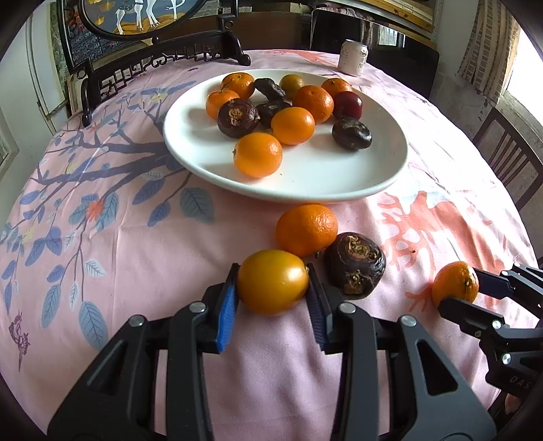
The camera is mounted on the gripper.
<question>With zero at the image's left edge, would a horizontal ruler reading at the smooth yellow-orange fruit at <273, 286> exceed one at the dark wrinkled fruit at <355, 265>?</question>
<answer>No</answer>
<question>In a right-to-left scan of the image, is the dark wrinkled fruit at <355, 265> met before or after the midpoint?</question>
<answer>Before</answer>
